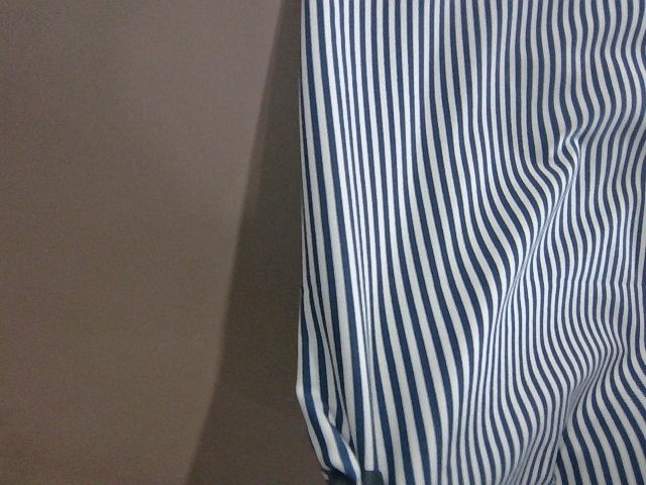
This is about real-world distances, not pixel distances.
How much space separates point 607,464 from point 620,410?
0.094 feet

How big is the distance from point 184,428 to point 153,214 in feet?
0.360

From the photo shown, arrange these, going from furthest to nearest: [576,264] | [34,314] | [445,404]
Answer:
1. [576,264]
2. [34,314]
3. [445,404]

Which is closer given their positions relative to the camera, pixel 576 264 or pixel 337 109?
pixel 337 109

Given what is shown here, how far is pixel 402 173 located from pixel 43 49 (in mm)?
184

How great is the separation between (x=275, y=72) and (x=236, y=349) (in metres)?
0.143

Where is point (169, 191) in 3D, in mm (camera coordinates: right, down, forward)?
(-77, -27, 235)

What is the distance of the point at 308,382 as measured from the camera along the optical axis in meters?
0.178

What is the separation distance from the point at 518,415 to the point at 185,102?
0.227 m

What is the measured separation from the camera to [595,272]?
262mm

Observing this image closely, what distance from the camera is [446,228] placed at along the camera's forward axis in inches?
9.06

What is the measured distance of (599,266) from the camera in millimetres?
262

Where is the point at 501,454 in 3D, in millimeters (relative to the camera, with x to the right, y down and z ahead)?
(84, 99, 222)

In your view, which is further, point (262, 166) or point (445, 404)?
point (262, 166)

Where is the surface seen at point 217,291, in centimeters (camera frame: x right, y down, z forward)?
(-5.4, 2.4, 23.9)

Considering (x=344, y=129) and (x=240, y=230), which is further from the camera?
(x=240, y=230)

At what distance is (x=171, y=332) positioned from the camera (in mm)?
237

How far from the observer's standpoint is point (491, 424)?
0.222 meters

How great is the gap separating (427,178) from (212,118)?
4.40 inches

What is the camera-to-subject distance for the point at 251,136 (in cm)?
23.9

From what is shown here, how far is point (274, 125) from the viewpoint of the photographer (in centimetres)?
24.0

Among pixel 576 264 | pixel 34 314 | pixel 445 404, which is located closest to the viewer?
pixel 445 404

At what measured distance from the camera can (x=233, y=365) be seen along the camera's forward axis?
0.791 feet
